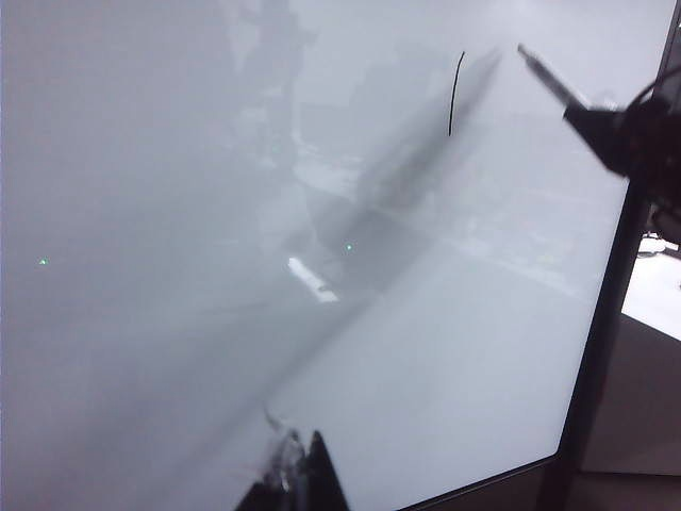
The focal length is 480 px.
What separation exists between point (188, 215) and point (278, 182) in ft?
0.24

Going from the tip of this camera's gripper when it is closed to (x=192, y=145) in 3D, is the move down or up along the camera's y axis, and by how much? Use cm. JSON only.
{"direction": "up", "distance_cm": 11.5}

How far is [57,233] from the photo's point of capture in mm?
321

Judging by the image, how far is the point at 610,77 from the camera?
0.53 meters

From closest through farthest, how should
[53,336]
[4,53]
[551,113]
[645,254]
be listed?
[4,53] → [53,336] → [551,113] → [645,254]

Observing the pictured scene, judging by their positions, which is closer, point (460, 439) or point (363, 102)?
point (363, 102)

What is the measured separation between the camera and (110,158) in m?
0.32

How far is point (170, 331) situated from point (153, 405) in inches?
2.86

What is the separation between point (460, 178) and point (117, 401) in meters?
0.37

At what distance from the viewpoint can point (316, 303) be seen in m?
0.45

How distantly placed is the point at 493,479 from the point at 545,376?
16.7cm

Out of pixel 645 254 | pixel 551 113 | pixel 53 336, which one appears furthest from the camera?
pixel 645 254

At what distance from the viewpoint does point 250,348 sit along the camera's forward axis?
17.24 inches

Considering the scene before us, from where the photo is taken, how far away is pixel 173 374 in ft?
1.35

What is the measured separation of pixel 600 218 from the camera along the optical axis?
601 millimetres

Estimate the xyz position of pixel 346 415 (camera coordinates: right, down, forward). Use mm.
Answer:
(-3, 173, 528)

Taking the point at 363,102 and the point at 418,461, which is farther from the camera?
the point at 418,461

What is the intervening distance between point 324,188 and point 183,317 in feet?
0.51

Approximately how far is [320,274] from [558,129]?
0.30 metres

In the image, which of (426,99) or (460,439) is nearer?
(426,99)

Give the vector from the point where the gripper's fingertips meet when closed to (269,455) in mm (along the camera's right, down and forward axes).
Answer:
(-72, 165, 402)

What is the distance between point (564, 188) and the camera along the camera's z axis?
0.55 m

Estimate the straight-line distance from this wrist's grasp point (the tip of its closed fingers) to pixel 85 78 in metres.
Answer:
0.29

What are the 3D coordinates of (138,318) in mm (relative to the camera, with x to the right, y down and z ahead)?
(-163, 48, 376)

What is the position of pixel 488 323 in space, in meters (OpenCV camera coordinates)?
(0.169, 0.080, 0.585)

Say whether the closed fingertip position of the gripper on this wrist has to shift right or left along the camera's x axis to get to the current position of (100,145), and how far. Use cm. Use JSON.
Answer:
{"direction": "left", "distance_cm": 14.9}

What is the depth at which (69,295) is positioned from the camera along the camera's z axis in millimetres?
343
